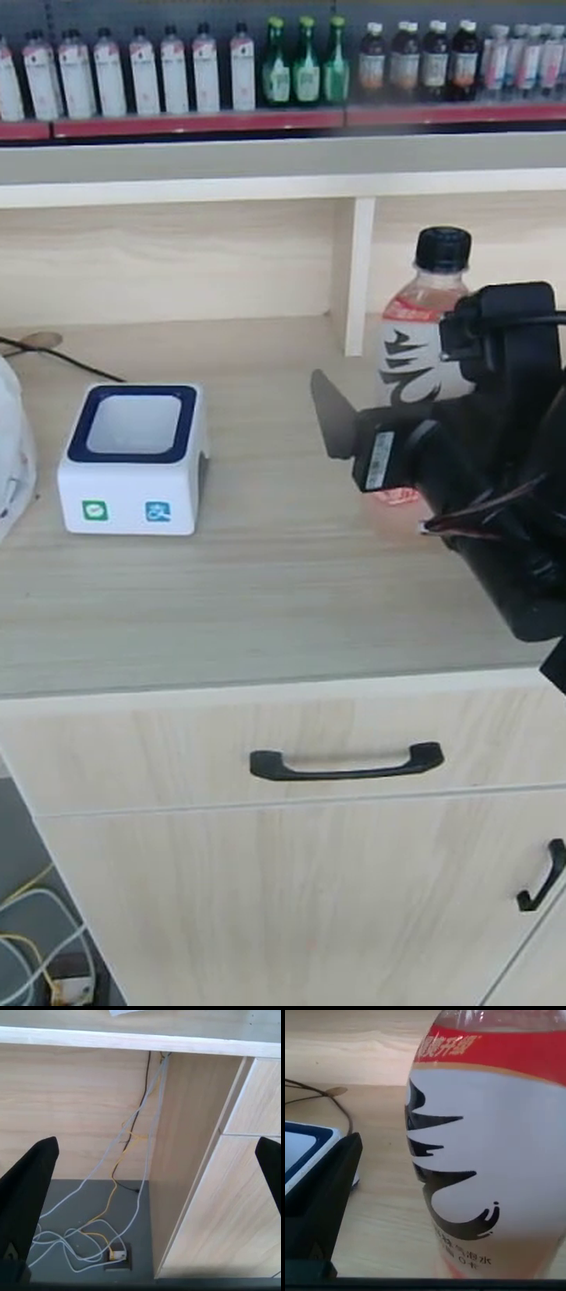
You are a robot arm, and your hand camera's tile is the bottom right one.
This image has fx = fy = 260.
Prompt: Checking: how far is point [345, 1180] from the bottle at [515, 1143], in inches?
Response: 2.8 in

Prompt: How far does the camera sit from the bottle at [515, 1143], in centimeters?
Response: 5.9 cm

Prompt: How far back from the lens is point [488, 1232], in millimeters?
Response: 75 mm

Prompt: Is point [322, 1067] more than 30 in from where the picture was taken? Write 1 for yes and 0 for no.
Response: 0

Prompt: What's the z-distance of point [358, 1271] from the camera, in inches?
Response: 8.4 in

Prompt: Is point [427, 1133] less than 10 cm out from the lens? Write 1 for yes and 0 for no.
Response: 1

